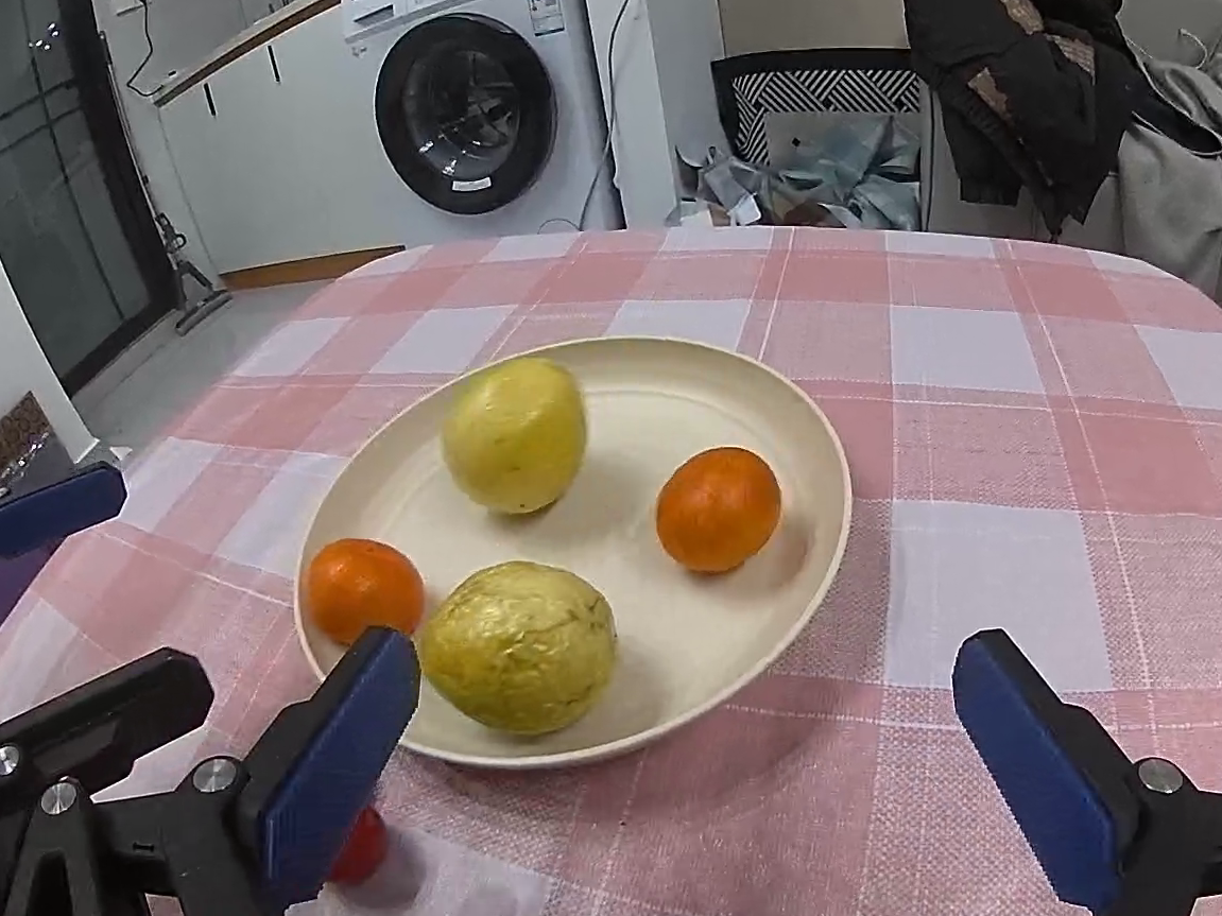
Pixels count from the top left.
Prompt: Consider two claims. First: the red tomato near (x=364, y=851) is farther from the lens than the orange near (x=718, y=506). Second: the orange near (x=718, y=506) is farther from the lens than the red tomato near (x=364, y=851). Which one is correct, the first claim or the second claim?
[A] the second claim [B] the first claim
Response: A

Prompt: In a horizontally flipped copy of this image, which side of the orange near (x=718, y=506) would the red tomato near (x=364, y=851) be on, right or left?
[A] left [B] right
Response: B

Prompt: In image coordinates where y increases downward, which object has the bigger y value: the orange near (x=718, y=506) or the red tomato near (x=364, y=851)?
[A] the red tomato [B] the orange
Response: A

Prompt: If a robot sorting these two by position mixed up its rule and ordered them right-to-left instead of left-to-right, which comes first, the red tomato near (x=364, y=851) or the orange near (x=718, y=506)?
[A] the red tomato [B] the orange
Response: B

